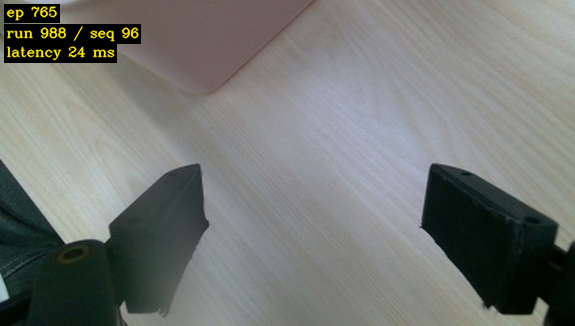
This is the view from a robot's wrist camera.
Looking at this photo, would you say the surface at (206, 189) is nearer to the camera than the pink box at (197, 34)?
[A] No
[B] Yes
A
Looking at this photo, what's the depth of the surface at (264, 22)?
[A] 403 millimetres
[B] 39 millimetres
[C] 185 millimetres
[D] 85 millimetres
C
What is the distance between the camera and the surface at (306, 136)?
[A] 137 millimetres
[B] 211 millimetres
B
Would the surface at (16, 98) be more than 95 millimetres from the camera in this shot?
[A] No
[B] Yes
B
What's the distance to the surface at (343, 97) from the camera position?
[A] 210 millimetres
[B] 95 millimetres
A
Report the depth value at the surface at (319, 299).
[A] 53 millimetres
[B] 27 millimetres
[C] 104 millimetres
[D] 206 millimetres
D
